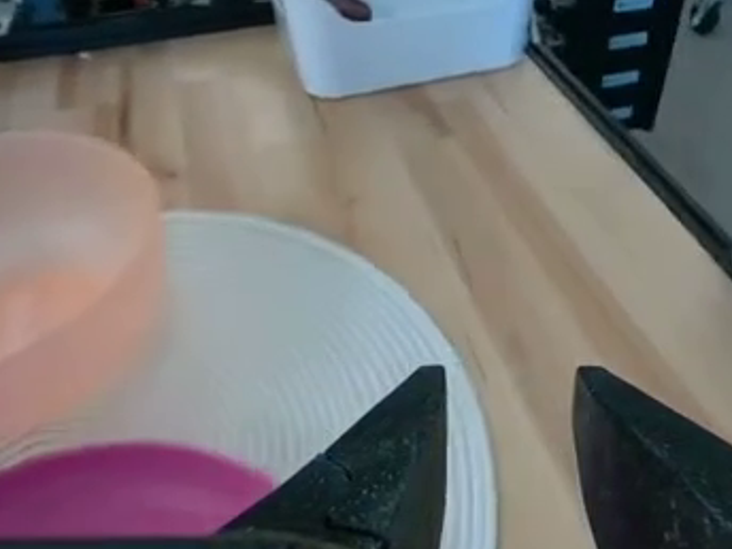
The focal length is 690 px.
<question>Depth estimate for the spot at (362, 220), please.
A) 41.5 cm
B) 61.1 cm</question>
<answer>A</answer>
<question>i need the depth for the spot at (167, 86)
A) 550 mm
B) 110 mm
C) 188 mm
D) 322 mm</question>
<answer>A</answer>
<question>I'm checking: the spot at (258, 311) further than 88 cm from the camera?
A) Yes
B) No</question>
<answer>B</answer>
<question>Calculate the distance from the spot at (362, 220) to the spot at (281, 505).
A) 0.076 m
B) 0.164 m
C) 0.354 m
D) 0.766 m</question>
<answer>C</answer>
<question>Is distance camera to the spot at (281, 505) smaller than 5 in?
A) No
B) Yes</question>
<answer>B</answer>
